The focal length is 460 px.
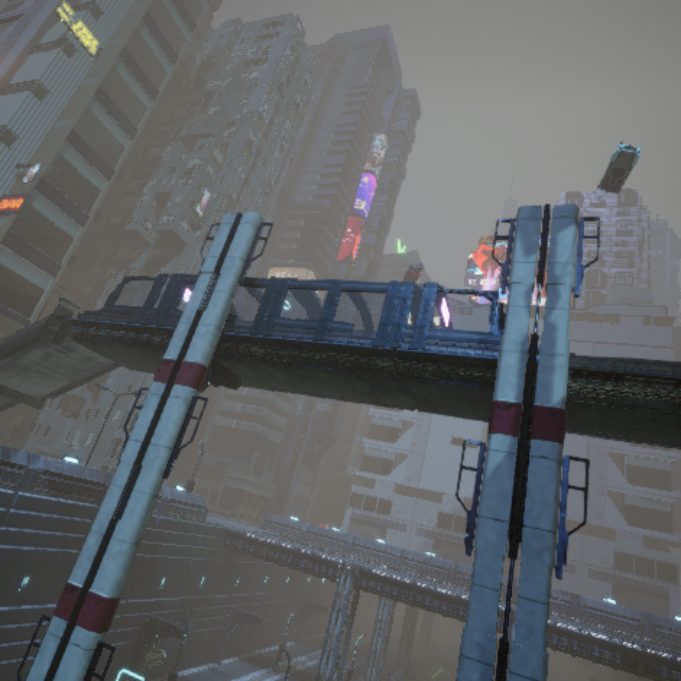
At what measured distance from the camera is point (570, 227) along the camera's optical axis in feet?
54.6

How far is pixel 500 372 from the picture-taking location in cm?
1519

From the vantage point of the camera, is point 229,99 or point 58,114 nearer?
point 58,114

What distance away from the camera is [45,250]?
44217 millimetres

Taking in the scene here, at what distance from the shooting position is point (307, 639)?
62.5 metres

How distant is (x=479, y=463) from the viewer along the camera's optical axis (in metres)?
14.5

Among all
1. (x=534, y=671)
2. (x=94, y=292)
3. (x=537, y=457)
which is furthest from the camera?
(x=94, y=292)

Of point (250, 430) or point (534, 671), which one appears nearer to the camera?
point (534, 671)

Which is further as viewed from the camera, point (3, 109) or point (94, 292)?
point (94, 292)

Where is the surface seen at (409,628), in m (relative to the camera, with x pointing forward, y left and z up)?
(61.74, -9.44, -38.74)

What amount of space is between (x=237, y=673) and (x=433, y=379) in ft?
137

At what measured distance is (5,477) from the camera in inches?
1040

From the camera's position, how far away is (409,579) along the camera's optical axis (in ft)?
121

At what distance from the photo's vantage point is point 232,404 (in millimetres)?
79560

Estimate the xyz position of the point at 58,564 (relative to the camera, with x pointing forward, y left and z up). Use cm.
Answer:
(2949, 1761, -1407)

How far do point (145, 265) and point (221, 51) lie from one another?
130ft

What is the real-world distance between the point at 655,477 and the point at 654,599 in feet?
55.0

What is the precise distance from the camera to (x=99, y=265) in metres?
63.1

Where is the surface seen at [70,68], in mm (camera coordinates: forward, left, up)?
(47624, 27126, 27333)

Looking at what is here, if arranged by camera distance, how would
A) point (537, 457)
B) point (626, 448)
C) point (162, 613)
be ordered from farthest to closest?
1. point (626, 448)
2. point (162, 613)
3. point (537, 457)

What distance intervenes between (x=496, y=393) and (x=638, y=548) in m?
68.8

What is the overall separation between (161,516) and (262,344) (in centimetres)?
2377

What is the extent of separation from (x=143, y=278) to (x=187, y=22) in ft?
159
